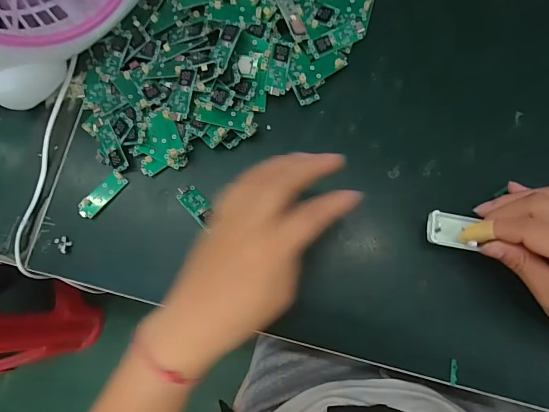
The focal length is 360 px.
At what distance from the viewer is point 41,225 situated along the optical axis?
1.096 ft

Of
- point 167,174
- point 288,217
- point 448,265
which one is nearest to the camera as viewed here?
point 288,217

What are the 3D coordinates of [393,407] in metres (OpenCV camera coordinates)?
(0.113, 0.192, 0.339)

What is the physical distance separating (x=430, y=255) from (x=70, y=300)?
0.952 meters

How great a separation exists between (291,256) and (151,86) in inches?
8.75

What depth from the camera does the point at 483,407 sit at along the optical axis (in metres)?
0.393

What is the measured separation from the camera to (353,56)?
0.329 metres

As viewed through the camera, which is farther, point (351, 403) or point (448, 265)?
point (351, 403)

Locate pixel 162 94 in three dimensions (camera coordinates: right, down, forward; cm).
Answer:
(-10.4, -10.4, 33.2)

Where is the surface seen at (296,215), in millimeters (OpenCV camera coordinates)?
(13, 6, 216)

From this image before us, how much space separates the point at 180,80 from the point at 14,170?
0.191 m

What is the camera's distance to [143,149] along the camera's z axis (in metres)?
0.330

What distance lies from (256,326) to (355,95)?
22.0 cm

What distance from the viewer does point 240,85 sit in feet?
1.049

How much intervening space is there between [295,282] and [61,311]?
3.063 ft

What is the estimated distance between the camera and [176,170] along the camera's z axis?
1.077 ft

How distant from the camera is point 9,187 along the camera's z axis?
1.135 feet

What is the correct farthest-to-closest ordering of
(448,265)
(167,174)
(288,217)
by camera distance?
(167,174) > (448,265) > (288,217)

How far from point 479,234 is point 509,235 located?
0.058 ft

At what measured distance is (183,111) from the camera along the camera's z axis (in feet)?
1.039

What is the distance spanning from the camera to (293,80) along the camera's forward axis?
0.325 meters

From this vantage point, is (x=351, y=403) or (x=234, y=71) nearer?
(x=234, y=71)

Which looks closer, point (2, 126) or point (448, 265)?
point (448, 265)
